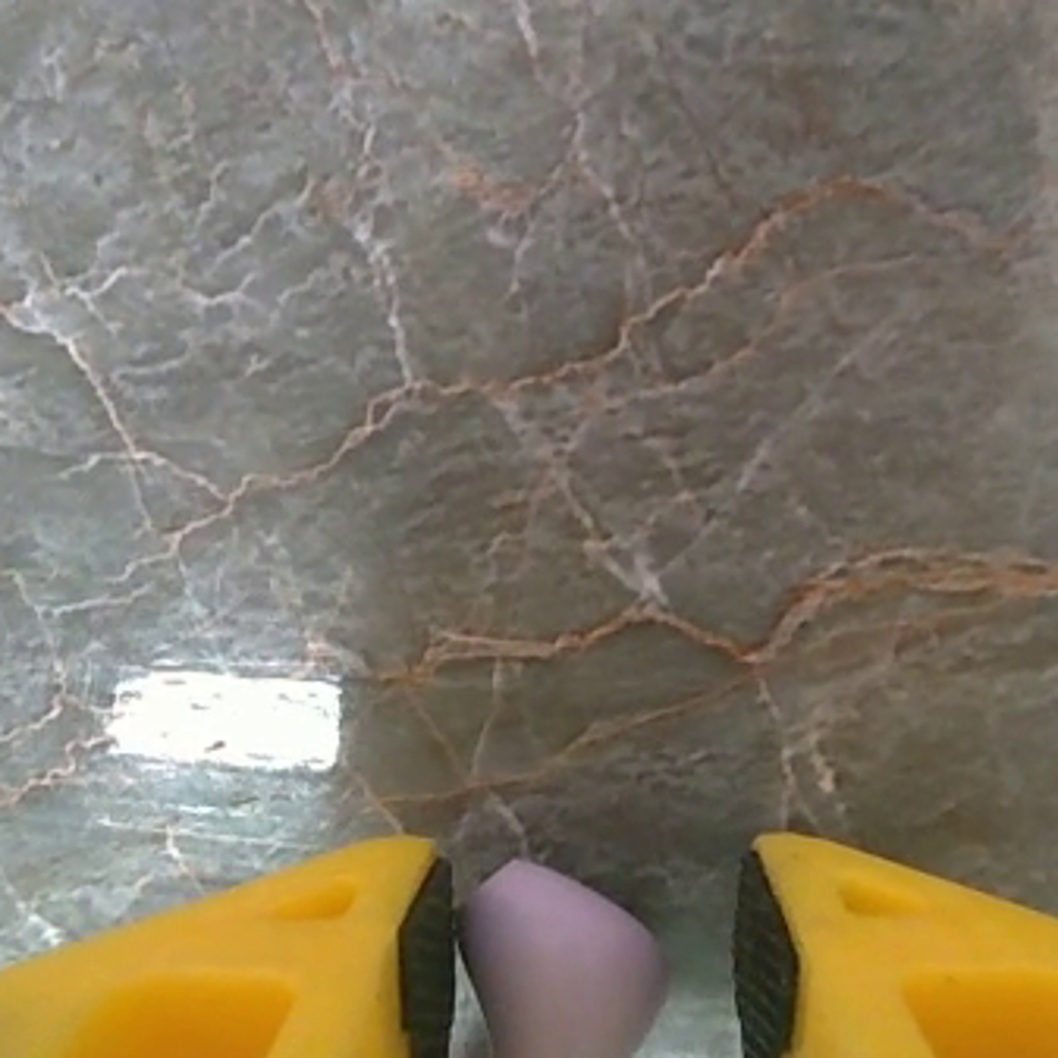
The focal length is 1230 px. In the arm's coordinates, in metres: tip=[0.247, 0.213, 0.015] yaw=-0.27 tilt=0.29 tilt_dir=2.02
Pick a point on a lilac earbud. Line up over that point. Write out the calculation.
Lilac earbud: at (563, 965)
Spot straight below the gripper: (598, 890)
Gap right in the image ~ -0.001 m
Gap up in the image ~ -0.002 m
Image right, in the arm's axes = (cos(yaw), sin(yaw)) = (cos(-0.27), sin(-0.27)) = (0.964, -0.267)
Image up, in the arm's axes = (-sin(yaw), cos(yaw)) = (0.267, 0.964)
Move = gap right * image right + gap up * image up = -0.001 * (0.964, -0.267) + (-0.002) * (0.267, 0.964) = (-0.001, -0.002) m
New position = tip + move = (0.247, 0.213) + (-0.001, -0.002) = (0.246, 0.211) m
Distance to move = sqrt((-0.001)**2 + (-0.002)**2) = 0.002 m
Lined up already (within 0.02 m)? 0.002 < 0.02, so yes
